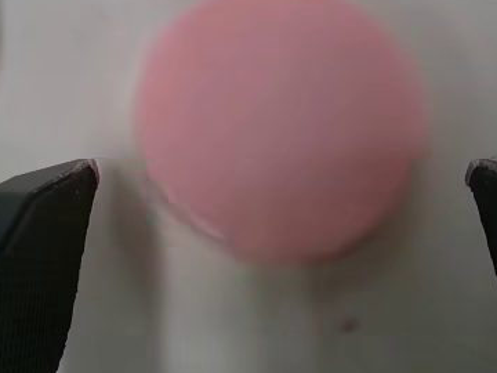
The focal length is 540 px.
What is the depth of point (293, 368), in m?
0.097
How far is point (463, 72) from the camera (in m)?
0.113
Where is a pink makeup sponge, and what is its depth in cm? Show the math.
Pixel: (282, 116)
Edge pixels: (179, 19), (379, 220)
Size in pixels = √((379 − 179)² + (220 − 19)²) = 284 px
Physical size ≈ 5.1 cm
Depth = focal length × physical size / size in pixels = 540 × 5.1 / 284 = 9.7 cm
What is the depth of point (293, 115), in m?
0.095
